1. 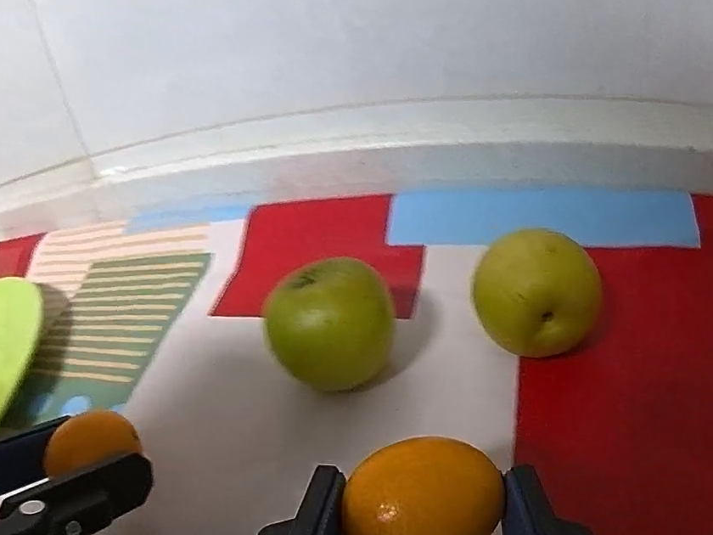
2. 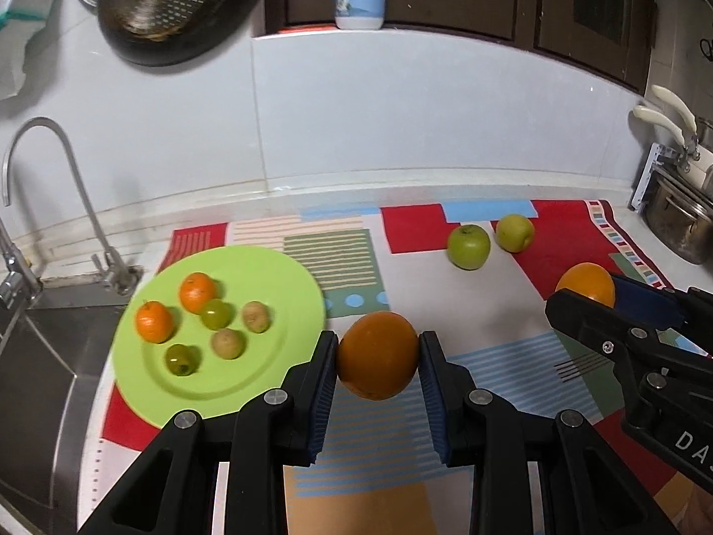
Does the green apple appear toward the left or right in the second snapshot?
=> right
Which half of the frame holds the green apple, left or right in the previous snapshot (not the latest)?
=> right
